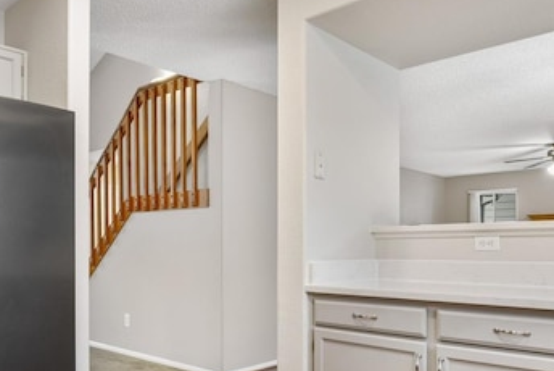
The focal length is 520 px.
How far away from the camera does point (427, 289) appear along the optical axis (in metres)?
2.33

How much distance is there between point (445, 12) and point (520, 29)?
44 cm

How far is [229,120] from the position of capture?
14.3 feet

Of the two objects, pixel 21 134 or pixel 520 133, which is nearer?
pixel 21 134

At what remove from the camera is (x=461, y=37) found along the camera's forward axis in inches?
109

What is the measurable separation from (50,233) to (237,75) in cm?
240

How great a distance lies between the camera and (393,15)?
2.53 m

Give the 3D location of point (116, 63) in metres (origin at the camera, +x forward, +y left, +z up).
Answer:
(5.98, 1.85, 1.38)

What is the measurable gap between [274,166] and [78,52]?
7.84 ft

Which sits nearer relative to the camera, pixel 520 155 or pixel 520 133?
pixel 520 133

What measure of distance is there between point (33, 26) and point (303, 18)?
1460 millimetres

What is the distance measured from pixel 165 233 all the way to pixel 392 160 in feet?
7.51

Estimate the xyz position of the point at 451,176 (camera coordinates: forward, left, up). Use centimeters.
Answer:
(1093, -347, 13)

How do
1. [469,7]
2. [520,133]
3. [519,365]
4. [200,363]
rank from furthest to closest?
[520,133]
[200,363]
[469,7]
[519,365]

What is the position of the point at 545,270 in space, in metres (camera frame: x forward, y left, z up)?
(2.38, -1.17, -0.38)

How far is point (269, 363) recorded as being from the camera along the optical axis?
4501 mm

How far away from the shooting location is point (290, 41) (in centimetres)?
264

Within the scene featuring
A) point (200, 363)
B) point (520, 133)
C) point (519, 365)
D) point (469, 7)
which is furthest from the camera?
point (520, 133)

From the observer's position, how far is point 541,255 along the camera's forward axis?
240cm

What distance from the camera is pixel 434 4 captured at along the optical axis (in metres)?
2.41

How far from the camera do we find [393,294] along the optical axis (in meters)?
2.14

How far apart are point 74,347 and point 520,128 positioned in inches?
234

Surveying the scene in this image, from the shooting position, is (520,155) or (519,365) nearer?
(519,365)
